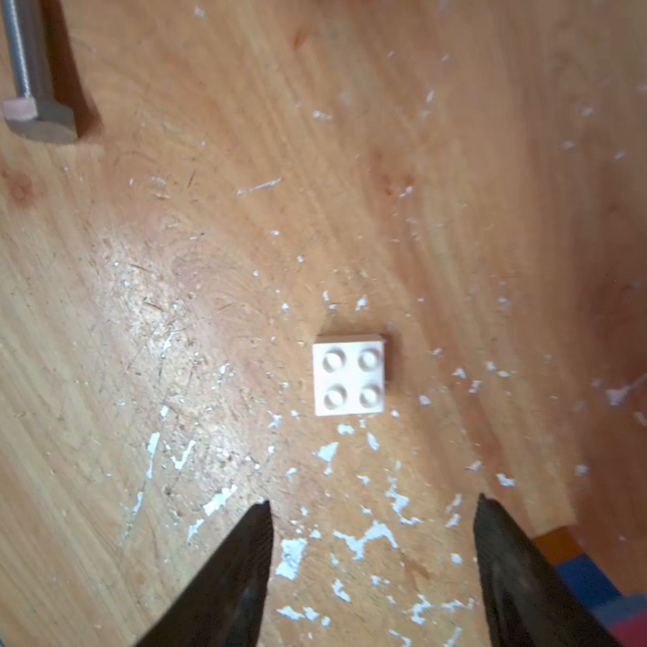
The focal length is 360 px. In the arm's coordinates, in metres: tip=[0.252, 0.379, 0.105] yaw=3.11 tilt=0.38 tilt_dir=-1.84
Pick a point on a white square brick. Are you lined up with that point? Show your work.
White square brick: at (348, 358)
Where the gripper would land: (362, 417)
Error right in the image ≈ -0.007 m
Error up in the image ≈ 0.026 m
Image right, in the arm's axes = (cos(yaw), sin(yaw)) = (cos(3.11), sin(3.11)) = (-1.000, 0.032)
Image up, in the arm's axes = (-sin(yaw), cos(yaw)) = (-0.032, -1.000)
Move = error right × image right + error up × image up = -0.007 × (-1.000, 0.032) + 0.026 × (-0.032, -1.000) = (0.006, -0.026) m
New position = tip + move = (0.252, 0.379) + (0.006, -0.026) = (0.258, 0.353) m
Length of the move = √(0.006² + (-0.026)²) = 0.027 m
Lined up (within 0.02 m)? 0.027 ≥ 0.02, so no
